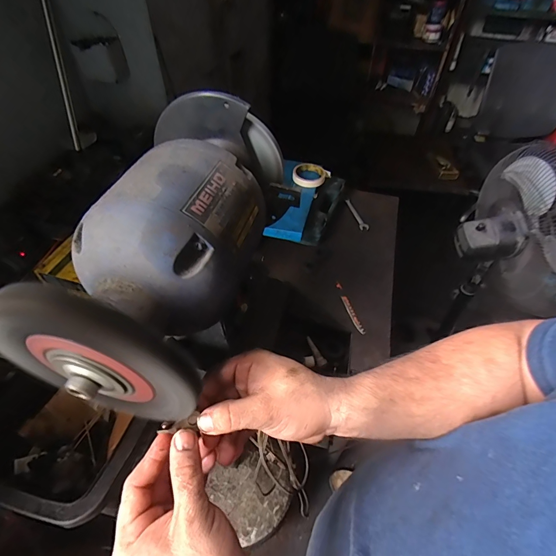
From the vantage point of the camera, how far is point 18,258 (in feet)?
2.652

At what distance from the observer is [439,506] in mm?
251

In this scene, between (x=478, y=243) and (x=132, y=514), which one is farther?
(x=478, y=243)

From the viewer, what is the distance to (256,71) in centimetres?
177.3

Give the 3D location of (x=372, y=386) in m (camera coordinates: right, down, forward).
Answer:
(0.081, 0.092, 0.287)

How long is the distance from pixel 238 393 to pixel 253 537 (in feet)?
3.209

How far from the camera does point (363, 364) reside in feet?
2.275

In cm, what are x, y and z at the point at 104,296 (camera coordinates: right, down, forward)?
(-12.4, 1.4, 24.1)

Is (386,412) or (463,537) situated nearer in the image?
(463,537)

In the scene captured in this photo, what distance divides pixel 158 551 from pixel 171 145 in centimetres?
30.9

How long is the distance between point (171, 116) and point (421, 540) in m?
0.445

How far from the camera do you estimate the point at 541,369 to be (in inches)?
11.32

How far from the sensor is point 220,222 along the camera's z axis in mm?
271

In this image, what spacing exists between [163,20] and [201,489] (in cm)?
118.1

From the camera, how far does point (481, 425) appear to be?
0.910ft

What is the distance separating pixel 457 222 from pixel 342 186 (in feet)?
4.992

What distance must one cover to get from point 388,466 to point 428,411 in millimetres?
73

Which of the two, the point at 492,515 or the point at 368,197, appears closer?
the point at 492,515

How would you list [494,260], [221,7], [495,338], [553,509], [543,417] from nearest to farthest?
1. [553,509]
2. [543,417]
3. [495,338]
4. [494,260]
5. [221,7]

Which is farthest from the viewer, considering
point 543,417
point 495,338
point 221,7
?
point 221,7

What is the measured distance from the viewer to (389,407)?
11.26 inches

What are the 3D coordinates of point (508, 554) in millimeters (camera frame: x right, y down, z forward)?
(136, 162, 197)

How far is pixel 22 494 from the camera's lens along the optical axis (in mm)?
734
